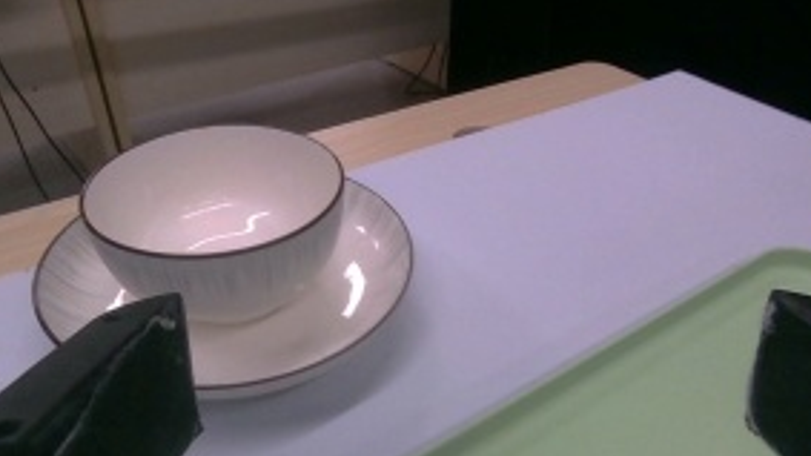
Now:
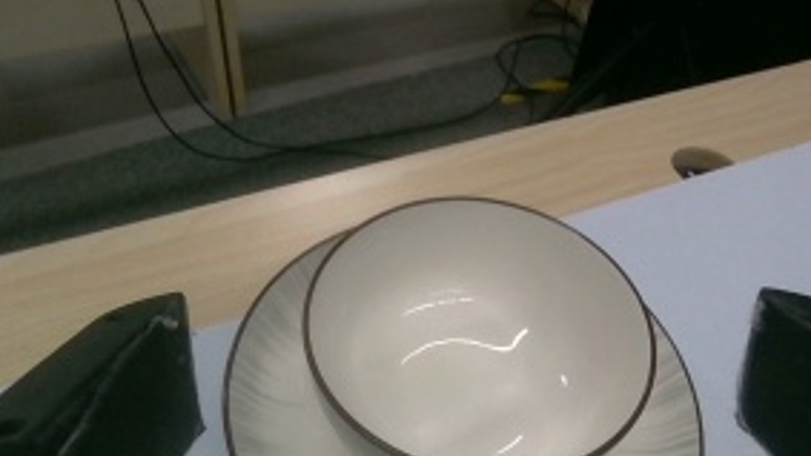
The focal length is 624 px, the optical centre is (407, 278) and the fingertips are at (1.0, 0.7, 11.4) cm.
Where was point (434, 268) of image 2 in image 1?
[192, 181]
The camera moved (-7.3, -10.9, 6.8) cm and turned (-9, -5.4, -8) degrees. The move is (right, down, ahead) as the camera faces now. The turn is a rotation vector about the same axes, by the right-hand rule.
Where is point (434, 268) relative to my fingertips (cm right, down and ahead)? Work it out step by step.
In image 1: (192, 181)
Lens distortion: small
Corrected for the turn = (192, 181) rotated by (9, 5.4, 8) degrees = (271, 56)
Parallax in y = 56 − 268 = -212 px
Pixels from centre = 56 − 278 = -222 px
Depth = (focal length × move down − pixels from centre × move ahead) ÷ parallax = (624 × (-10.9) − (-222) × 6.8) ÷ (-212) = (-6801.6 − (-1509.6)) ÷ (-212) = -5292 ÷ (-212) = 25.0 cm
Right of the camera = (x − centre x) × depth ÷ focal length = (434 − 407) × 25.0 ÷ 624 = 1.1 cm
Down from the camera = (y − centre y) × depth ÷ focal length = (268 − 278) × 25.0 ÷ 624 = -0.4 cm
Offset = (right, down, depth) − fingertips = (1.1, -0.4, 25.0) − (1.0, 0.7, 11.4) = (0.1, -1.1, 13.6) cm
Between the fingers? no
